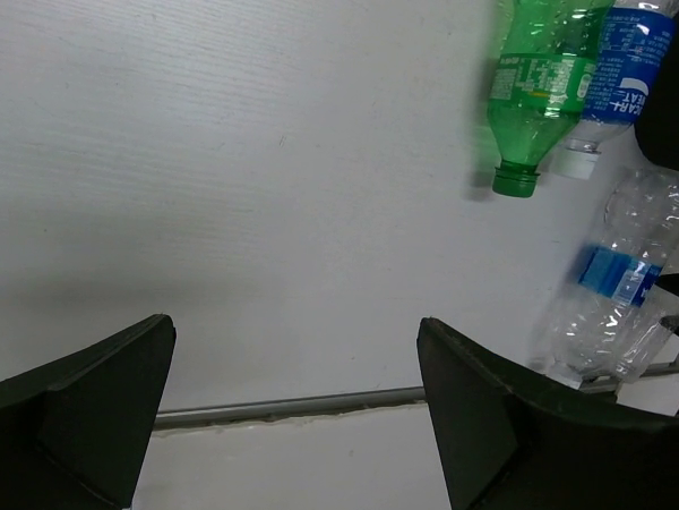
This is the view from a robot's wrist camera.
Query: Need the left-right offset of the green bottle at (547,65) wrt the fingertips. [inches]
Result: Roughly 6.2in right.
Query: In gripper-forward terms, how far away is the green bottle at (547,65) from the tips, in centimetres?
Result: 20.2cm ahead.
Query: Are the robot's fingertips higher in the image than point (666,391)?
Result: Yes.
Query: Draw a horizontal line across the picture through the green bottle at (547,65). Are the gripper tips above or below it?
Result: In the picture, the gripper tips are below the green bottle at (547,65).
